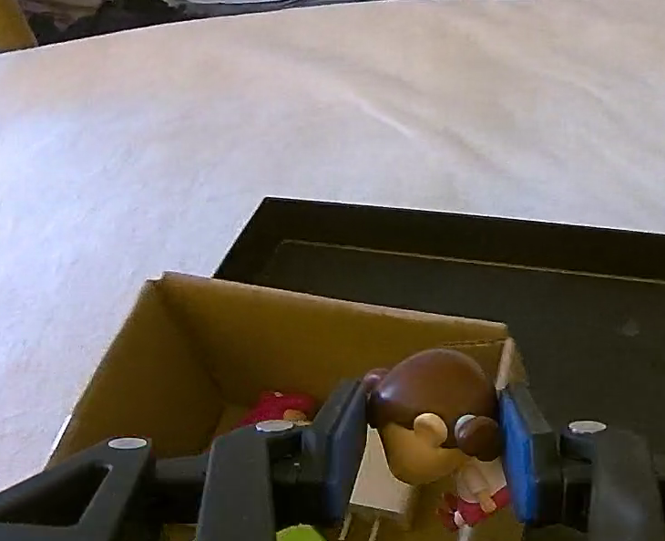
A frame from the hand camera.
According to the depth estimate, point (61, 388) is thirty-eight centimetres from the camera.
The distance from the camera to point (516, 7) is fifty-one centimetres.
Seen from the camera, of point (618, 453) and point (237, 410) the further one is point (237, 410).
